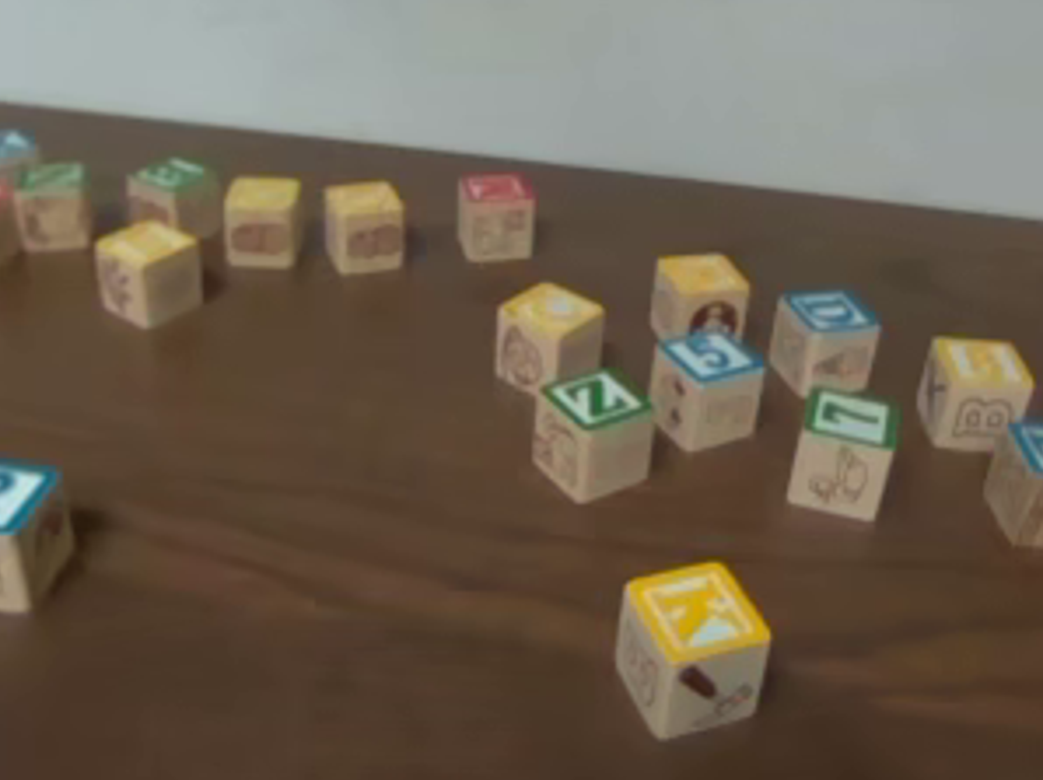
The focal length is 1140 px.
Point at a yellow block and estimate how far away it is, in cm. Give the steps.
Location: (698, 617)
Endpoints: (647, 623), (745, 600)
Size in pixels = sqrt((745 - 647)^2 + (623 - 600)^2) = 101 px
Actual size ≈ 2.8 cm
Distance from the camera = focal length * actual size / size in pixels = 1140 * 2.8 / 101 = 31.6 cm
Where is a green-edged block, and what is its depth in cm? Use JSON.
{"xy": [855, 417], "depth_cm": 38.1}
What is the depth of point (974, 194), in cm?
60.2
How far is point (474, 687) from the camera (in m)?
0.31
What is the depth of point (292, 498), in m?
0.38
